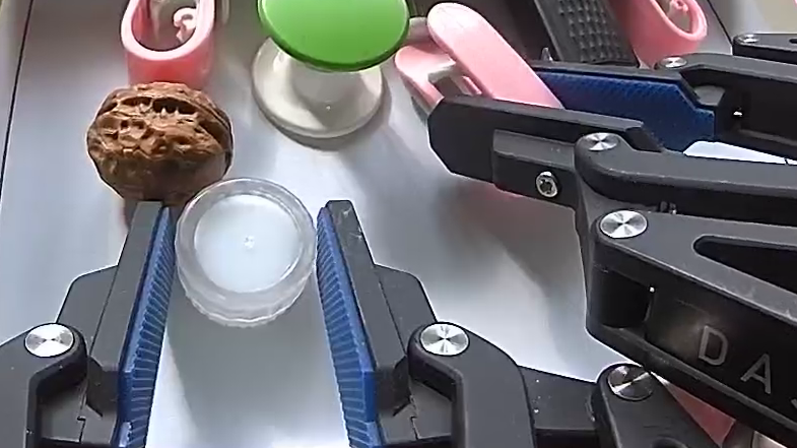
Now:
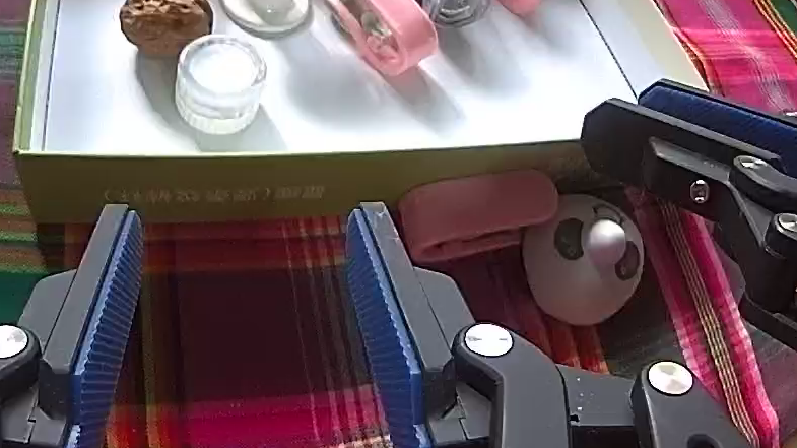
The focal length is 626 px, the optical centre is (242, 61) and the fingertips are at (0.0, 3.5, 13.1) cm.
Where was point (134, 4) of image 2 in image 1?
[106, 129]
